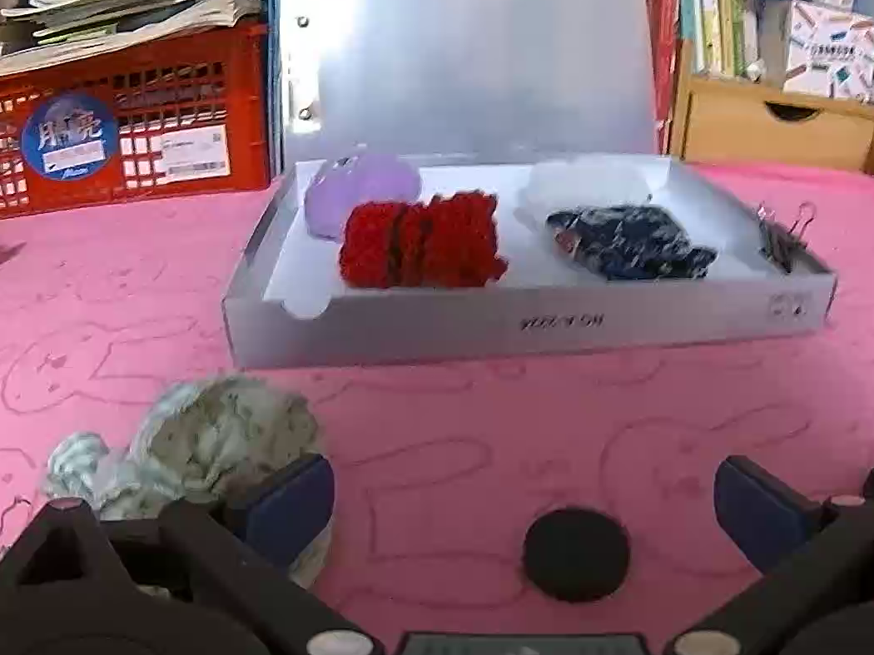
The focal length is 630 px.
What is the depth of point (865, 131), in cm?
59.2
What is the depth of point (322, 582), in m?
0.170
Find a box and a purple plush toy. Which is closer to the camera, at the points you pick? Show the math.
Box: at (815, 47), depth ≈ 54.9 cm
Purple plush toy: at (348, 183), depth ≈ 37.6 cm
Compare the depths: 37.6 < 54.9
Closer to the camera: purple plush toy
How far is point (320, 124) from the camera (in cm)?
44.5
